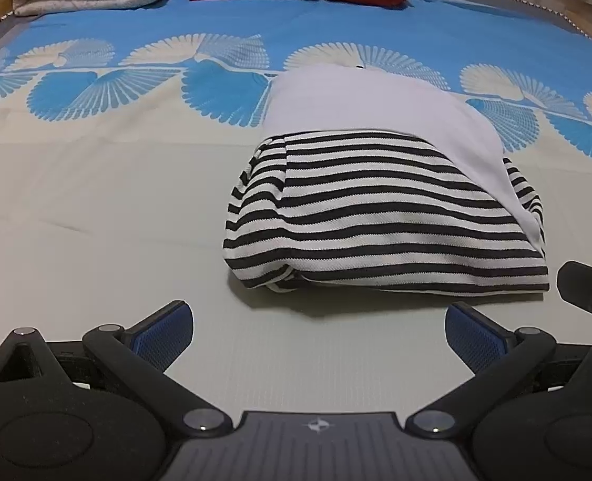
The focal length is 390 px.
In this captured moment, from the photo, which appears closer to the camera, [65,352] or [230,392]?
[65,352]

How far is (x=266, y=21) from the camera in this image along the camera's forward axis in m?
0.725

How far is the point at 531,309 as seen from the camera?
30.4cm

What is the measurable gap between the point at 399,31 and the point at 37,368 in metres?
0.868

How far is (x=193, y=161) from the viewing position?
16.77 inches

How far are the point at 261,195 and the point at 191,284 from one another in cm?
10.0

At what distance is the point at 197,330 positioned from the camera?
0.972 feet

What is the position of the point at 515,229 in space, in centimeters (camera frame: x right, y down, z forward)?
(18.9, -0.6, 29.9)

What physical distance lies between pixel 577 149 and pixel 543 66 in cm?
35.9

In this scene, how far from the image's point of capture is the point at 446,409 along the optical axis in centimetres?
6.3

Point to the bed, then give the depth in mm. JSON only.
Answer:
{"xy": [70, 185], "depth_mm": 394}

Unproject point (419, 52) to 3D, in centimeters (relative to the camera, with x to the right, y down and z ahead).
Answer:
(23.7, -36.4, 66.7)

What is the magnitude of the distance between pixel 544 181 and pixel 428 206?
26.9cm

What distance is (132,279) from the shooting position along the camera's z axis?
324mm

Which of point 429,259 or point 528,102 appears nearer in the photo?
point 429,259

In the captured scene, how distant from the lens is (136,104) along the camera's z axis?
501 millimetres

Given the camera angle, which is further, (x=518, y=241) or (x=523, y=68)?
(x=523, y=68)

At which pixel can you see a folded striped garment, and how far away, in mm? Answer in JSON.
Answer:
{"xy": [375, 223], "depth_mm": 284}

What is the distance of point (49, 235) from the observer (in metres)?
0.347
